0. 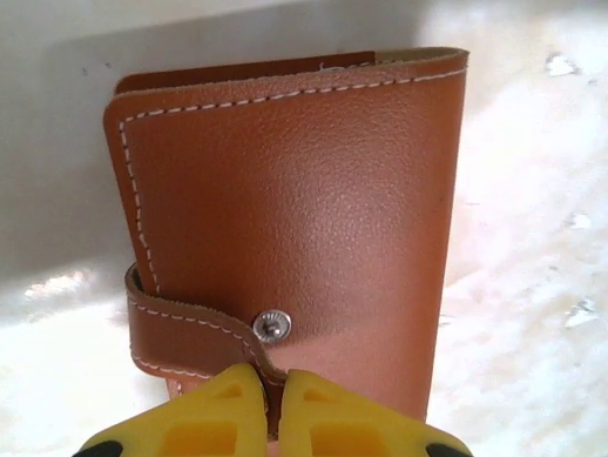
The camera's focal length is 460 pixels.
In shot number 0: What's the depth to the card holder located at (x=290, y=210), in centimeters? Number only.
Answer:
9.1
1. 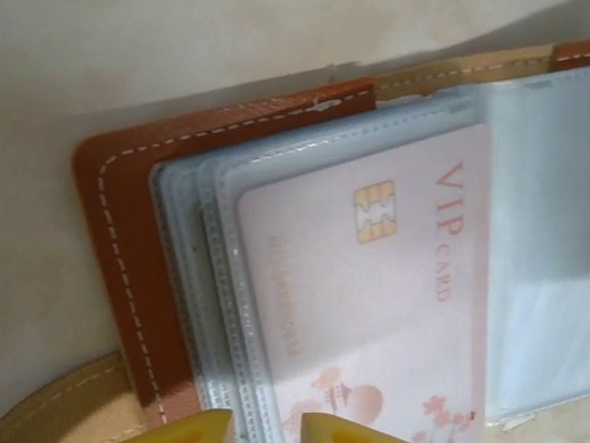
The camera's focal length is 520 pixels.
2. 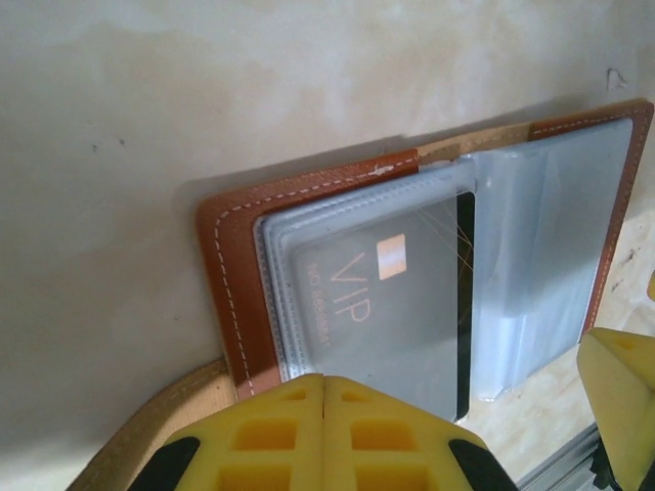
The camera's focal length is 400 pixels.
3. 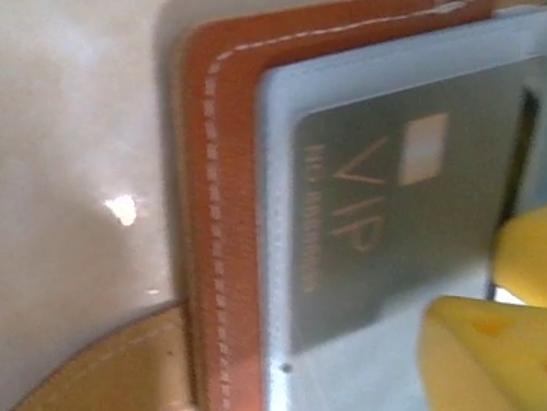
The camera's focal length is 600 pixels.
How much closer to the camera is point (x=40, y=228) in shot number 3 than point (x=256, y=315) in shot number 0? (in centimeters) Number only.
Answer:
2.5
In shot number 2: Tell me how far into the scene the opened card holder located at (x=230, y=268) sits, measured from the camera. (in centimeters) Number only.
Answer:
8.7
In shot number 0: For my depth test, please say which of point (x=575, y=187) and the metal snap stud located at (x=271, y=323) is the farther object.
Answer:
point (x=575, y=187)
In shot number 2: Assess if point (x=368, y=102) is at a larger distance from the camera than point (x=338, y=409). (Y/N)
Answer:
Y
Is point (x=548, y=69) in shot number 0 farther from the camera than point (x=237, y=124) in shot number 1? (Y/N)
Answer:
Y
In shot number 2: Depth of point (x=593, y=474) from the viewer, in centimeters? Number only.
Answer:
30.7
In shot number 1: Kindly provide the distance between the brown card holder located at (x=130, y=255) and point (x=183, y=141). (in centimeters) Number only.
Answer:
2.2
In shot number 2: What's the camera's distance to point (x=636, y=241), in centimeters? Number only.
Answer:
19.9
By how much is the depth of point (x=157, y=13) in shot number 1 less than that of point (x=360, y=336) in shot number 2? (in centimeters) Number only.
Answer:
2.5
